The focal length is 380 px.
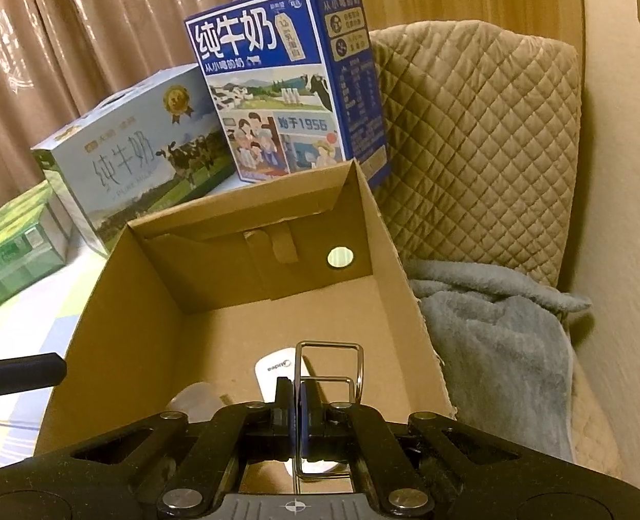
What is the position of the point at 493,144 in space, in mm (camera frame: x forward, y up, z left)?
(543, 184, -271)

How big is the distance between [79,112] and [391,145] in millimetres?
1271

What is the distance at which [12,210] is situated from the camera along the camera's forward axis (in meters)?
0.57

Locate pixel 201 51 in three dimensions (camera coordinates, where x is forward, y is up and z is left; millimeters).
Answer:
(457, 290, 155)

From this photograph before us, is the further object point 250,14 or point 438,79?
point 438,79

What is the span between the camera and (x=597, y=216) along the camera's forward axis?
60.6cm

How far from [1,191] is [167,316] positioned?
1768 millimetres

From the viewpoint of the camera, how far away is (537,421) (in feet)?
1.58

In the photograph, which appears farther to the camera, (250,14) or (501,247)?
(501,247)

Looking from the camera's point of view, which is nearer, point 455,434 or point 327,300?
point 455,434

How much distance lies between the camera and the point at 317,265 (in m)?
0.37

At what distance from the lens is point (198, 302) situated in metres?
0.38

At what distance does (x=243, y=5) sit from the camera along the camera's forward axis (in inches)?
14.48

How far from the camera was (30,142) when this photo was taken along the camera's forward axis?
1.28 m

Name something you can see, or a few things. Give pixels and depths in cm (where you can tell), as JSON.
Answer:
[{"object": "white remote", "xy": [273, 371]}, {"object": "open cardboard box", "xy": [125, 299], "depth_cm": 28.8}, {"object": "blue milk carton", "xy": [286, 78], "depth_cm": 41.5}, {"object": "metal wire rack", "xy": [328, 377]}, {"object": "green pack", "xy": [3, 259], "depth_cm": 47.2}, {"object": "pale milk carton", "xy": [131, 156], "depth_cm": 47.1}]

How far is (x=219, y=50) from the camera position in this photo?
43.7cm

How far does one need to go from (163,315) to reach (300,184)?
0.592 ft

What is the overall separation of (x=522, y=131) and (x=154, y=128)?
1.803 ft
